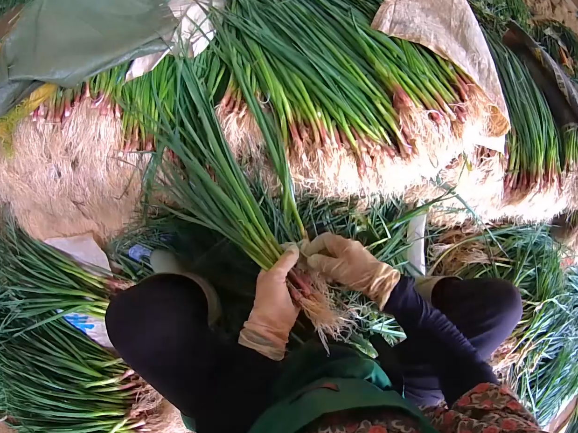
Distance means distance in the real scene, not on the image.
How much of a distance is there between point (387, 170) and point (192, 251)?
46.1 cm

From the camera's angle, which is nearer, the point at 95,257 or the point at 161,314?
the point at 161,314

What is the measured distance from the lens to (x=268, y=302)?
0.373 m

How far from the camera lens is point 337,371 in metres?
0.396

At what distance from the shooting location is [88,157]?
0.449 metres

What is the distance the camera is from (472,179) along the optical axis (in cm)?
58.0

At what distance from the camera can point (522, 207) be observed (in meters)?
0.604

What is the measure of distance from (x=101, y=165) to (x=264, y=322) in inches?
17.07

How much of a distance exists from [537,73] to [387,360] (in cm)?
103.3

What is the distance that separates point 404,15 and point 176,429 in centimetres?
107.0

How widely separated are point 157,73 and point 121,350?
513 mm

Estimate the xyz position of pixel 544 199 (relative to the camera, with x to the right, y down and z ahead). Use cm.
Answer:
(71.5, -5.9, 56.6)

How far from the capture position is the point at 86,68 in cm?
35.2

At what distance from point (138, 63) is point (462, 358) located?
30.77 inches

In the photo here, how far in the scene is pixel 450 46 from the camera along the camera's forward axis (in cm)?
47.4

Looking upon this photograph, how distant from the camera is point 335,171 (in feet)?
1.646

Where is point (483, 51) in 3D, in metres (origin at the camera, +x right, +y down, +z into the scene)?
(0.496, -0.441, 0.525)

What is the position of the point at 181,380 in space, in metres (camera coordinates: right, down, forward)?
(-0.161, 0.237, 0.347)

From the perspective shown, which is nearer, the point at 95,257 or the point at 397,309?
the point at 397,309

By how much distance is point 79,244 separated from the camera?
631 mm
